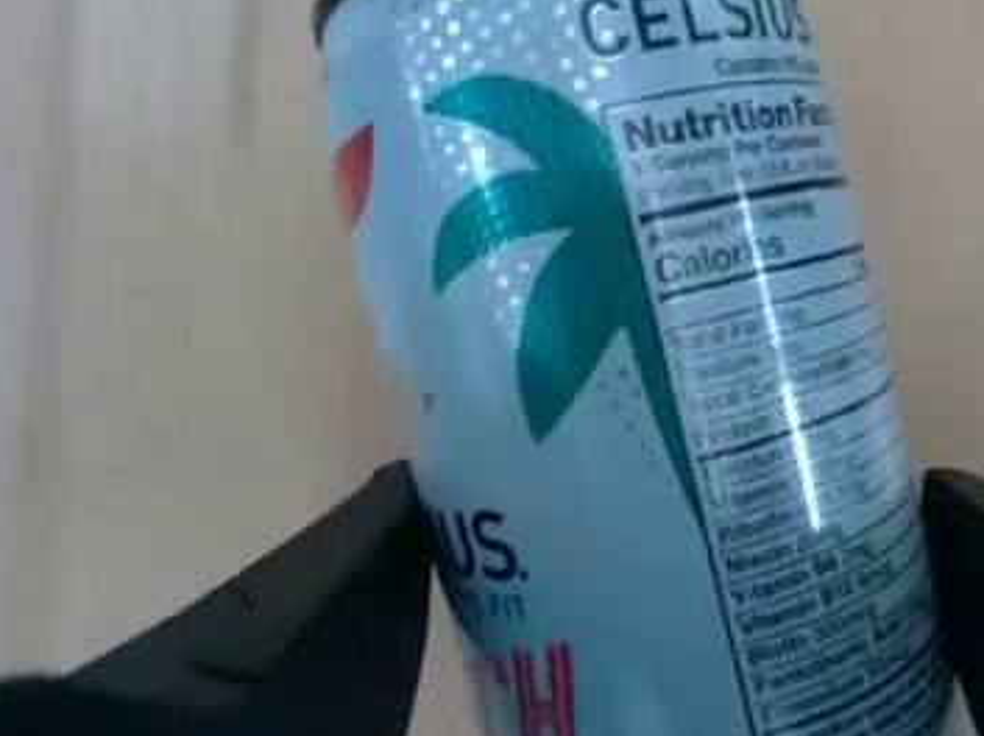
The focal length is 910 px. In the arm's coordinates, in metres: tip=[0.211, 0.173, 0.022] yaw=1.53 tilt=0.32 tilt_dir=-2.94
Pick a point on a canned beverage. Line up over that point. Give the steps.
Canned beverage: pixel (592, 188)
Where the gripper would land: (679, 507)
Gap right in the image ≈ -0.007 m
Gap up in the image ≈ 0.034 m
Image right, in the arm's axes = (cos(yaw), sin(yaw)) = (cos(1.53), sin(1.53)) = (0.041, 0.999)
Image up, in the arm's axes = (-sin(yaw), cos(yaw)) = (-0.999, 0.041)
Move = gap right * image right + gap up * image up = -0.007 * (0.041, 0.999) + 0.034 * (-0.999, 0.041) = (-0.034, -0.006) m
Target = tip + move = (0.211, 0.173) + (-0.034, -0.006) = (0.177, 0.167) m
Length of the move = sqrt((-0.034)^2 + (-0.006)^2) = 0.035 m
Already lined up (within 0.02 m)? 0.035 >= 0.02, so no
